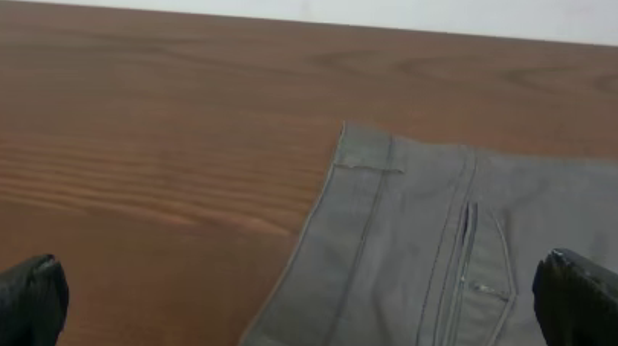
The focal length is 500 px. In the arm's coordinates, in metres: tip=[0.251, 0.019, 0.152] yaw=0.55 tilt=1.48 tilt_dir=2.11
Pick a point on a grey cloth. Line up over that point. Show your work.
Grey cloth: pixel (402, 297)
Spot straight below the gripper: below the image
Offset right in the image ≈ 0.069 m
Offset up in the image ≈ 0.123 m
Image right, in the arm's axes = (cos(yaw), sin(yaw)) = (cos(0.55), sin(0.55)) = (0.853, 0.523)
Image up, in the arm's axes = (-sin(yaw), cos(yaw)) = (-0.523, 0.853)
Move = offset right × image right + offset up × image up = 0.069 × (0.853, 0.523) + 0.123 × (-0.523, 0.853) = (-0.005, 0.141) m
New position = tip + move = (0.251, 0.019) + (-0.005, 0.141) = (0.246, 0.160) m
Distance to move = √((-0.005)² + 0.141²) = 0.141 m
Lined up to begin with (within 0.02 m)? 0.141 ≥ 0.02, so no
